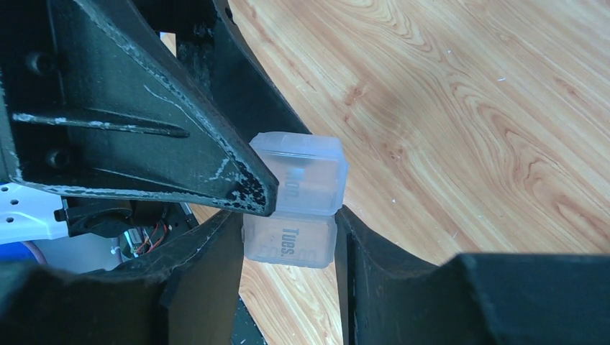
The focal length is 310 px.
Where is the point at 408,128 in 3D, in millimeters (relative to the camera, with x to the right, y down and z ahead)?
(125, -50, 361)

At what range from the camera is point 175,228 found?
1.509 feet

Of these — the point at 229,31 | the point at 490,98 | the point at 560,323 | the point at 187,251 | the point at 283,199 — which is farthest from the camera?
the point at 490,98

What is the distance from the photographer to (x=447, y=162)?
1.120 ft

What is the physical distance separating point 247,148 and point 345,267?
1.95 inches

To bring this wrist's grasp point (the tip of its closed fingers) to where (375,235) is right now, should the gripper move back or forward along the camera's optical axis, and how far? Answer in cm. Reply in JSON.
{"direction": "back", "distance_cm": 5.0}

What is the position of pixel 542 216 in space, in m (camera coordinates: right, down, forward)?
(0.239, 0.046, 0.303)

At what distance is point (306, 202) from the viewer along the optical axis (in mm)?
118

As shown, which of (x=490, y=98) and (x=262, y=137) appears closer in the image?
(x=262, y=137)

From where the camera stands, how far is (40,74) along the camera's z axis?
91 mm

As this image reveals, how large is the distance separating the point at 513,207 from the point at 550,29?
191mm

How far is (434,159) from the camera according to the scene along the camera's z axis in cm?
34.6

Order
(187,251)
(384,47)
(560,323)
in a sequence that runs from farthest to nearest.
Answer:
(384,47) > (187,251) > (560,323)

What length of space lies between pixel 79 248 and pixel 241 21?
1.528ft

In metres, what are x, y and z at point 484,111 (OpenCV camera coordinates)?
(0.199, -0.065, 0.334)

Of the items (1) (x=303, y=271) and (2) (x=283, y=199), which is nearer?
(2) (x=283, y=199)

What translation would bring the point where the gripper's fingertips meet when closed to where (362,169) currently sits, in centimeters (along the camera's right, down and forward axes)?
(7.9, -1.9, 22.5)

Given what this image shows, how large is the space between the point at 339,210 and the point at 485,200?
0.266 meters

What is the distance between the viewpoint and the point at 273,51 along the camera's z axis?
0.442 meters

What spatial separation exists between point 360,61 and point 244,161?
34.1 cm

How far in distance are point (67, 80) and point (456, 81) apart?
1.186 feet

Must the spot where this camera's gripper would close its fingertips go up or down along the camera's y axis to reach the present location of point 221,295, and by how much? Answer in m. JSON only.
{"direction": "down", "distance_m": 0.024}

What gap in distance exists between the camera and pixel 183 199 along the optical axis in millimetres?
104

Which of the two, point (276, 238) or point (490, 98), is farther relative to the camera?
point (490, 98)

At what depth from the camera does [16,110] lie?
88 millimetres

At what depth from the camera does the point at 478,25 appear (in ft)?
1.139

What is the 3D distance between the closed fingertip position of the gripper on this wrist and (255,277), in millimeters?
291
